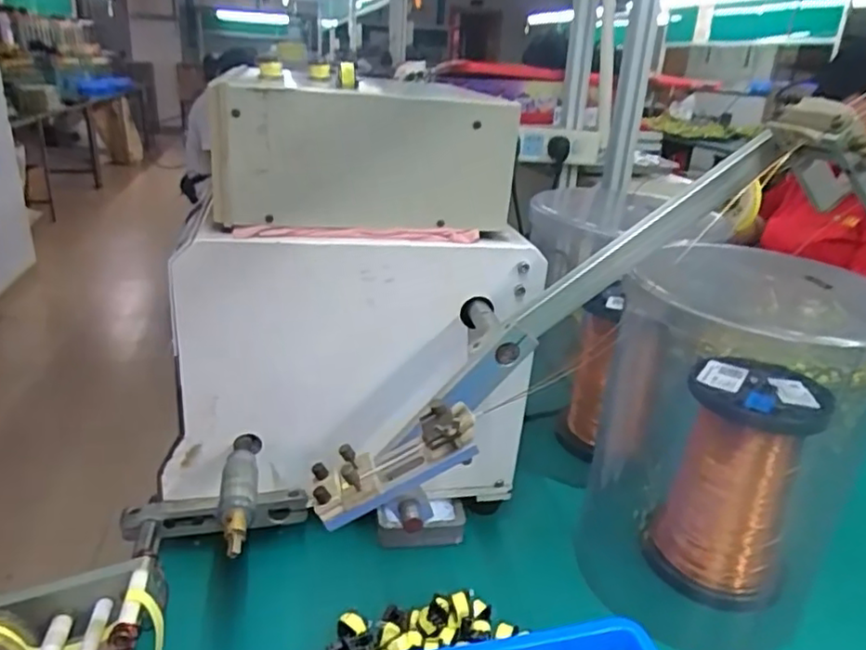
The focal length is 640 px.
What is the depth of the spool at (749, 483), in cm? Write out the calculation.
Endpoints: (775, 364), (699, 600)
Real size ~ 23.7 cm
Size in pixels = sqrt((775 - 699)**2 + (600 - 364)**2) = 248 px
Depth = focal length * real size / size in pixels = 640 * 23.7 / 248 = 61.2 cm
